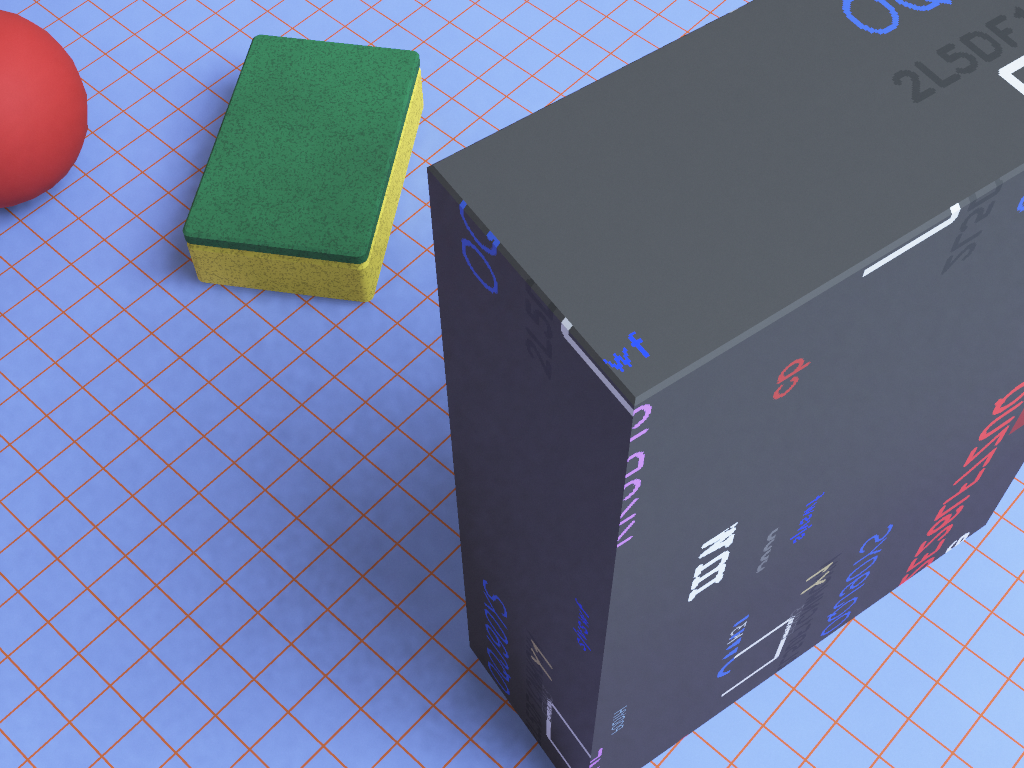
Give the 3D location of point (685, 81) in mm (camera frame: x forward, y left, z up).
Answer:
(246, -31, 54)

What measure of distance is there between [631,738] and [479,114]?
0.27 metres

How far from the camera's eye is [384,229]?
0.49 m

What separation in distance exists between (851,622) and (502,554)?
14.6cm

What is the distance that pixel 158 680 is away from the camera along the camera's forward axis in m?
0.41

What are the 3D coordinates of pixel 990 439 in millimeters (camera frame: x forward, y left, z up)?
(360, -125, -14)

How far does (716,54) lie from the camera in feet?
0.82

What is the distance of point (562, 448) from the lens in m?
0.25

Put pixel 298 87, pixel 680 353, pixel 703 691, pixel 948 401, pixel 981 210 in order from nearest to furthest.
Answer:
1. pixel 680 353
2. pixel 981 210
3. pixel 948 401
4. pixel 703 691
5. pixel 298 87

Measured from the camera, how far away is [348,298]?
1.592 feet

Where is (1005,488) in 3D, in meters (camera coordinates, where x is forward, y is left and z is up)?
(0.415, -0.148, -0.031)

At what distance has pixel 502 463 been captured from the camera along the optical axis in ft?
0.94

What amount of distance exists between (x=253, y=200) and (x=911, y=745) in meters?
0.28

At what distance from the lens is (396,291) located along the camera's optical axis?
49.1 centimetres

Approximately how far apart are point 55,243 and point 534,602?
0.885 feet

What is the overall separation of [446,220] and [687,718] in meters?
0.20

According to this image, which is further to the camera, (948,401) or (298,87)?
(298,87)

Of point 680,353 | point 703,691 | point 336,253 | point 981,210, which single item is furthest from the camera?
point 336,253

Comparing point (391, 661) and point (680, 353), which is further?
point (391, 661)

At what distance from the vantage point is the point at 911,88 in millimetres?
245

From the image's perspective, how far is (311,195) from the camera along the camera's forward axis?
47.8 centimetres

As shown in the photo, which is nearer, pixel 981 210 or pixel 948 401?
pixel 981 210

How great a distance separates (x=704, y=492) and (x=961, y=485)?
5.86 inches
